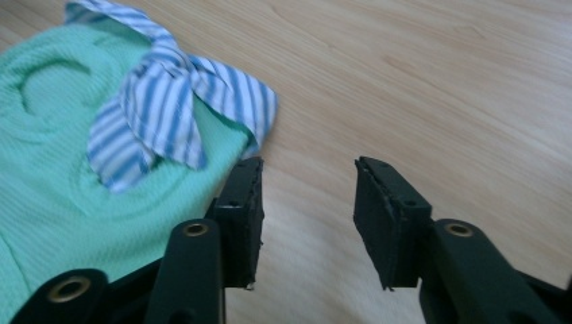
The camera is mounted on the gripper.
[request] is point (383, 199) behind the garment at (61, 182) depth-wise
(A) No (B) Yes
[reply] (A) No
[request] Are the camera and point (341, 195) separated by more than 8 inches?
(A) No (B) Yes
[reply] (A) No
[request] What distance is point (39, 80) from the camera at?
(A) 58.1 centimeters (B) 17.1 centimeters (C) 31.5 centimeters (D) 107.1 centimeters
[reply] (B) 17.1 centimeters
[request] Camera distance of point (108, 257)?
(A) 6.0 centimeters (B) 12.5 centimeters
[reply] (B) 12.5 centimeters
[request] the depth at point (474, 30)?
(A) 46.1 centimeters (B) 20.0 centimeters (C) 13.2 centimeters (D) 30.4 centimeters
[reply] (B) 20.0 centimeters
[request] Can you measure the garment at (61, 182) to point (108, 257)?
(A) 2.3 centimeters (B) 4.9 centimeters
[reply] (B) 4.9 centimeters
